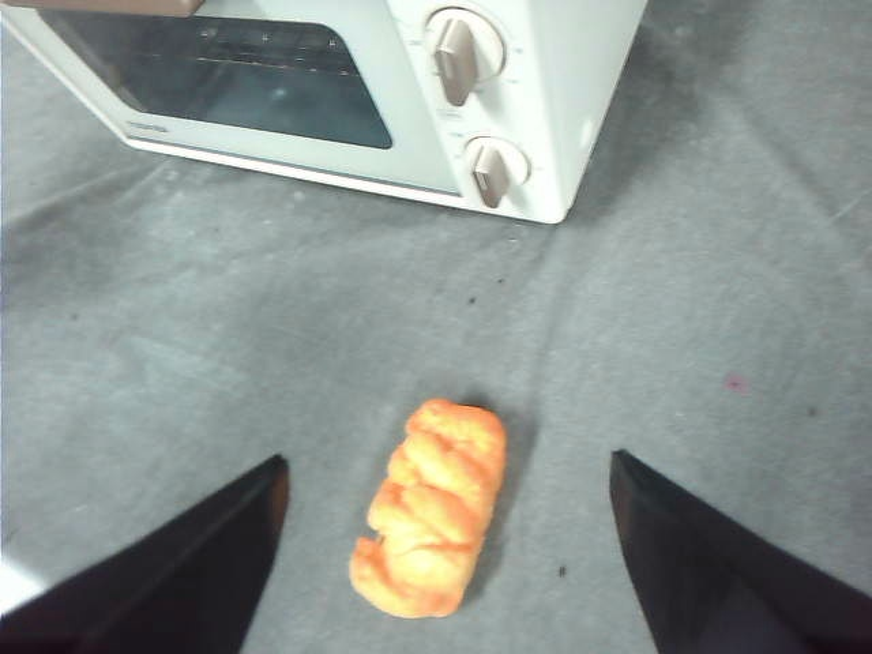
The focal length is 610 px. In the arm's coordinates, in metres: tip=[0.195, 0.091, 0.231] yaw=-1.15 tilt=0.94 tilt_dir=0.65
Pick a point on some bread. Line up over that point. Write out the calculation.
Bread: pixel (429, 508)
Where the gripper would land: (573, 603)
Error right in the image ≈ -0.058 m
Error up in the image ≈ 0.037 m
Image right, in the arm's axes = (cos(yaw), sin(yaw)) = (cos(-1.15), sin(-1.15)) = (0.408, -0.913)
Image up, in the arm's axes = (-sin(yaw), cos(yaw)) = (0.913, 0.408)
Move = error right × image right + error up × image up = -0.058 × (0.408, -0.913) + 0.037 × (0.913, 0.408) = (0.010, 0.068) m
Goal = tip + move = (0.195, 0.091) + (0.010, 0.068) = (0.205, 0.159) m
Length of the move = √(0.010² + 0.068²) = 0.069 m
Lined up already (within 0.02 m)? 0.069 ≥ 0.02, so no
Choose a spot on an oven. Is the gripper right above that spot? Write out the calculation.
Oven: pixel (410, 96)
Where the gripper would land: (573, 603)
Error right in the image ≈ -0.044 m
Error up in the image ≈ 0.222 m
Image right, in the arm's axes = (cos(yaw), sin(yaw)) = (cos(-1.15), sin(-1.15)) = (0.408, -0.913)
Image up, in the arm's axes = (-sin(yaw), cos(yaw)) = (0.913, 0.408)
Move = error right × image right + error up × image up = -0.044 × (0.408, -0.913) + 0.222 × (0.913, 0.408) = (0.185, 0.131) m
Goal = tip + move = (0.195, 0.091) + (0.185, 0.131) = (0.380, 0.222) m
Length of the move = √(0.185² + 0.131²) = 0.227 m
Lined up (within 0.02 m)? 0.227 ≥ 0.02, so no
